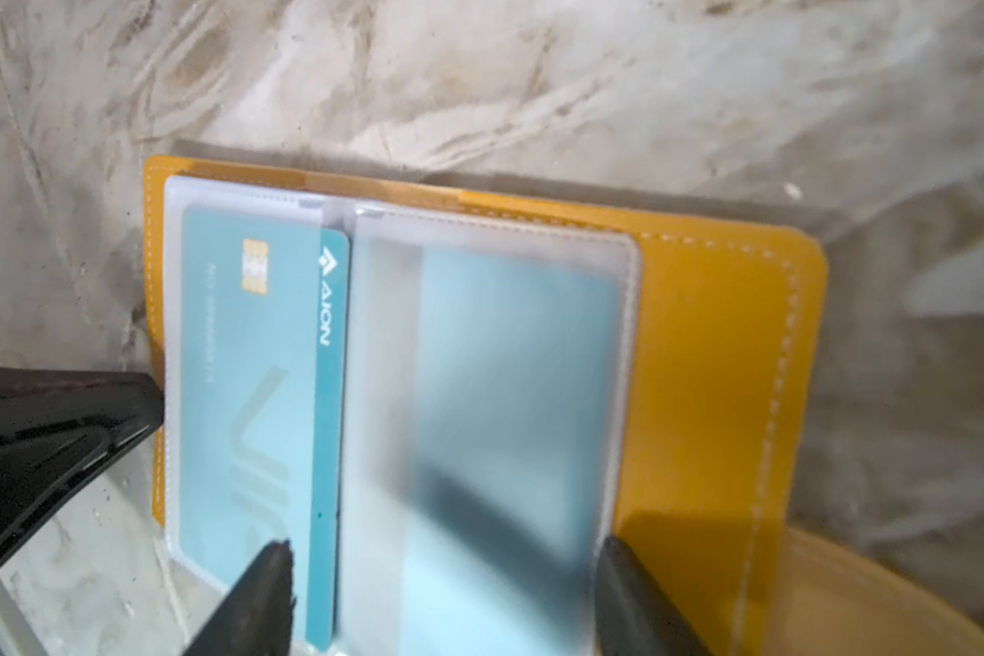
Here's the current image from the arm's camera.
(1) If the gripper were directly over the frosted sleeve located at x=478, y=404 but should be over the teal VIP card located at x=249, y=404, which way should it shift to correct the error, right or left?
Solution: left
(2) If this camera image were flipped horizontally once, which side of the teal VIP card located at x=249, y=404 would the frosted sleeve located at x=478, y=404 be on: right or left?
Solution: left
